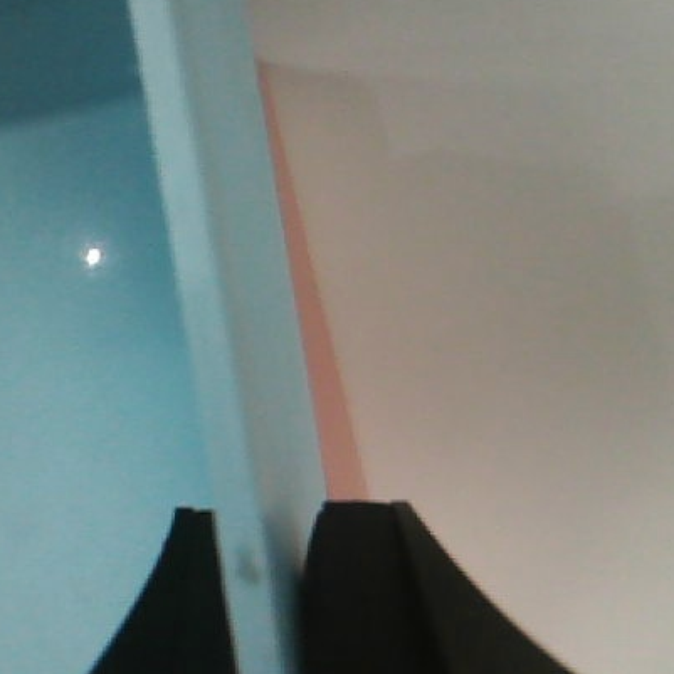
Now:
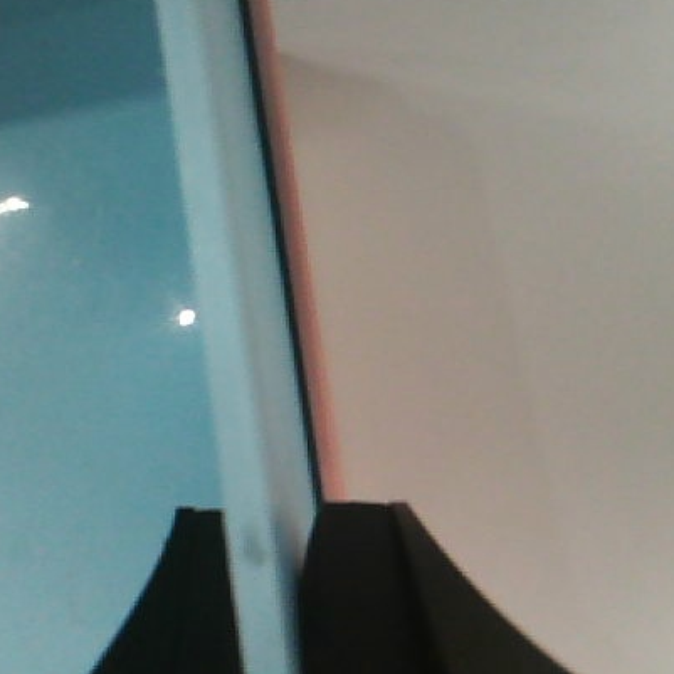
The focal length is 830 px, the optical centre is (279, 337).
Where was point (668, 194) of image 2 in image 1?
[611, 118]
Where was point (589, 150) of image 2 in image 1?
[542, 90]
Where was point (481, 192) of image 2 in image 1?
[458, 136]
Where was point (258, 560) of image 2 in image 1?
moved
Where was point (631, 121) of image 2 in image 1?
[575, 62]
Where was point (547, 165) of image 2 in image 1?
[509, 107]
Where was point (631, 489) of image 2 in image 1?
[600, 364]
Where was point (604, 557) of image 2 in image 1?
[583, 420]
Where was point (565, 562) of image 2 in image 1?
[551, 427]
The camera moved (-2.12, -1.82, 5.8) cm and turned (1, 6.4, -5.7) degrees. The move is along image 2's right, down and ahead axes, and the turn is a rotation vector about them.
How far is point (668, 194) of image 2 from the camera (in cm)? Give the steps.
Same point in image 1: (611, 118)
Lens distortion: small
With the camera's turn undone = (611, 118) rotated by (-1, -6.4, 5.7) degrees = (525, 170)
Disparity in x = 525 - 668 = -143 px
Pixels from centre = 525 - 279 = 246 px
Depth = (focal length * move right - pixels from centre * move ahead) / disparity = (830 * (-2.12) - 246 * 5.8) / (-143) = (-1759.6 - 1426.8) / (-143) = -3186.4 / (-143) = 22.3 cm
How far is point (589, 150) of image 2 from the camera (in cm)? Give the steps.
Same point in image 1: (542, 90)
Lens distortion: small
With the camera's turn undone = (542, 90) rotated by (-1, -6.4, 5.7) degrees = (464, 135)
Disparity in x = 464 - 589 = -125 px
Pixels from centre = 464 - 279 = 185 px
Depth = (focal length * move right - pixels from centre * move ahead) / disparity = (830 * (-2.12) - 185 * 5.8) / (-125) = (-1759.6 - 1073) / (-125) = -2832.6 / (-125) = 22.7 cm
